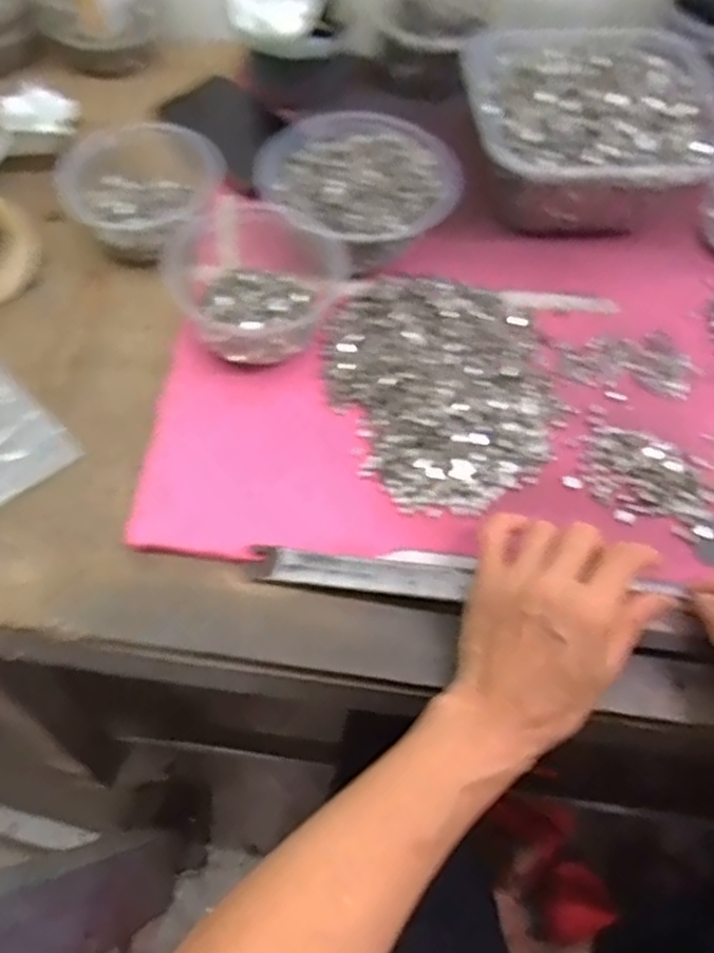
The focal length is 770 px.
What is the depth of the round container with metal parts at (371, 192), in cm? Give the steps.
Opposite edges: (293, 122), (428, 231)
True span ≈ 12.9 cm
Span in pixels = √((428 − 293)² + (231 − 122)²) = 174 px
Depth = focal length × true span / span in pixels = 770 × 12.9 / 174 = 57.1 cm
